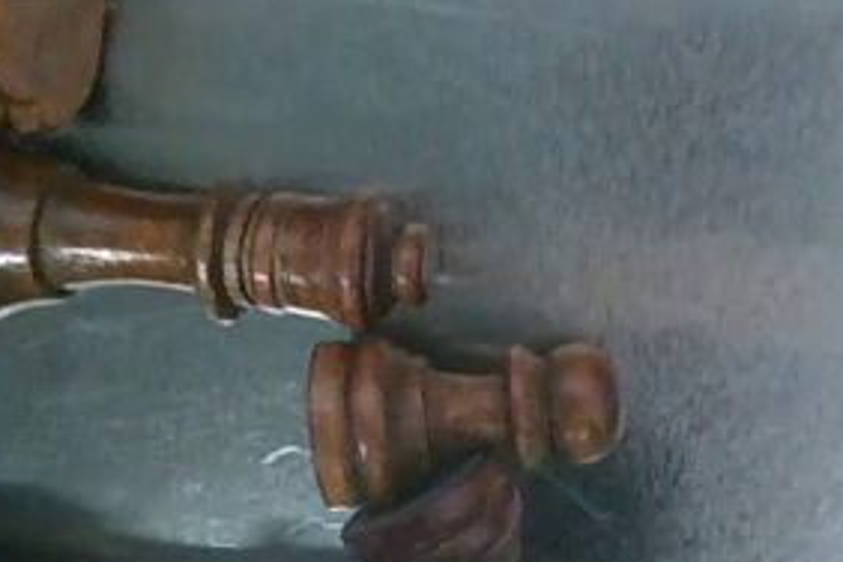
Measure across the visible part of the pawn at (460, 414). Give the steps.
Actual size ≈ 2.8 cm
Edge pixels: (312, 427), (616, 402)
Apparent size = √((616 - 312)² + (427 - 402)²) = 305 px
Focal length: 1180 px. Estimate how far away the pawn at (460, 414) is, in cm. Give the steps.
Distance from the camera = focal length · actual size / apparent size = 1180 · 2.8 / 305 = 10.8 cm
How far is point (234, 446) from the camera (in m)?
0.119
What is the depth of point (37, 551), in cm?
12.2
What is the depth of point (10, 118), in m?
0.106
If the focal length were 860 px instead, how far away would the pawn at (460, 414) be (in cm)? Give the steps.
Distance from the camera = focal length · actual size / apparent size = 860 · 2.8 / 305 = 7.9 cm
